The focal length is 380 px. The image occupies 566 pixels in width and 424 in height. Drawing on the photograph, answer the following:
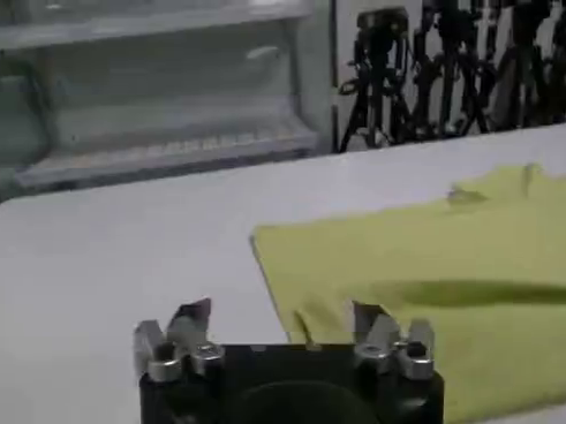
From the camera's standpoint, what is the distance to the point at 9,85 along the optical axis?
44.08 inches

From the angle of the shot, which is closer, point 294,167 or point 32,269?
point 32,269

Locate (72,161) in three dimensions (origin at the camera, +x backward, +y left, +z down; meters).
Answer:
(-1.117, 0.645, -0.153)

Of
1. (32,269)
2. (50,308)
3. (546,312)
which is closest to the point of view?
(546,312)

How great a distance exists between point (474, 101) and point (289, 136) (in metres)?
0.783

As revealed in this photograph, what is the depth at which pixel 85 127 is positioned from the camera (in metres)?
1.363

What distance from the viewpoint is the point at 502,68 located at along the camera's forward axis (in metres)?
1.437

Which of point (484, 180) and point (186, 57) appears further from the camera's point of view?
point (186, 57)

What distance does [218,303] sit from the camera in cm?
34.9

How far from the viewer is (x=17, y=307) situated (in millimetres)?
362

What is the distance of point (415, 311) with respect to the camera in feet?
1.058

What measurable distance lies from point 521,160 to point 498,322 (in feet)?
1.421

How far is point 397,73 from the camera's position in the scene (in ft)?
3.845

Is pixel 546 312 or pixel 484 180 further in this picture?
pixel 484 180

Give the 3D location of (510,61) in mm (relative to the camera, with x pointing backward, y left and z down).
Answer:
(-1407, -801, -532)

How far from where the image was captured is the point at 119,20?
961mm

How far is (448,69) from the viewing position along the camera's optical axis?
132.3 centimetres

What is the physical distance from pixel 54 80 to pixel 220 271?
126.6cm

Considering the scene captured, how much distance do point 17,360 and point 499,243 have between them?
1.520 feet

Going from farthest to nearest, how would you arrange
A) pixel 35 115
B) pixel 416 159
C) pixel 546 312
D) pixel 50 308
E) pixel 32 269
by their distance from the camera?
1. pixel 35 115
2. pixel 416 159
3. pixel 32 269
4. pixel 50 308
5. pixel 546 312

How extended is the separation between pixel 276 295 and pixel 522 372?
0.191m

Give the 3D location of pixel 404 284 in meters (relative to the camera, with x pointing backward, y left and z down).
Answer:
(-0.349, -0.108, 0.065)

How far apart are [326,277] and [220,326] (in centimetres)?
11.5
